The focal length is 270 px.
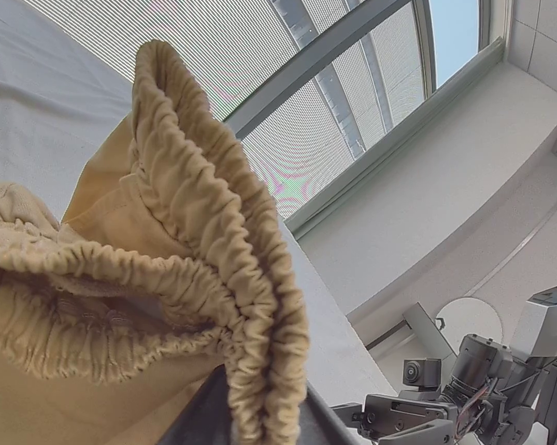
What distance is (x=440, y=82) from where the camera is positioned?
2053mm

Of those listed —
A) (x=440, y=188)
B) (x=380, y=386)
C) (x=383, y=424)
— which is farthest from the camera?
(x=440, y=188)

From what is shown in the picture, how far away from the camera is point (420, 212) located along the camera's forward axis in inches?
75.29

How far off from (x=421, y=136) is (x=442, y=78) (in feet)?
2.108

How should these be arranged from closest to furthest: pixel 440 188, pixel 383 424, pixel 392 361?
pixel 383 424 < pixel 440 188 < pixel 392 361

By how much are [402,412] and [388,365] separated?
8.113 feet

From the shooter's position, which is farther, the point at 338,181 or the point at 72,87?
the point at 338,181

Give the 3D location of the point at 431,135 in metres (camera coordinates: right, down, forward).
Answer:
(1.248, -0.704, 1.989)

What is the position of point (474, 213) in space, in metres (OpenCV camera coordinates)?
(1.462, -0.068, 1.774)

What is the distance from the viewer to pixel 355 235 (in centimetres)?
205.9

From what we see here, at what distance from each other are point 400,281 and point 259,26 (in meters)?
1.981

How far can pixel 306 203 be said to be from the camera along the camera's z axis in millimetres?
2155

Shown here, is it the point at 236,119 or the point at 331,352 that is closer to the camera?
the point at 331,352

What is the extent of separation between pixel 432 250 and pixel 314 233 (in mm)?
918

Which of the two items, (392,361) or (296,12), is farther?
(392,361)

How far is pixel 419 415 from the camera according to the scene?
23.8 cm

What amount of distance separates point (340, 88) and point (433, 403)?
169.6cm

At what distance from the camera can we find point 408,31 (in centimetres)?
152.3

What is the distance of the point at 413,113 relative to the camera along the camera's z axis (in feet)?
6.346

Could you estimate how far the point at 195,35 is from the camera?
996 mm

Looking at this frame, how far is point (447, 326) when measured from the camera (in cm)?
220.5

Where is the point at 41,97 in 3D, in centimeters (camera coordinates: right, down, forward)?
(-38.8, -21.3, 32.0)

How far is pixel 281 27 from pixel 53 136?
4.188 feet
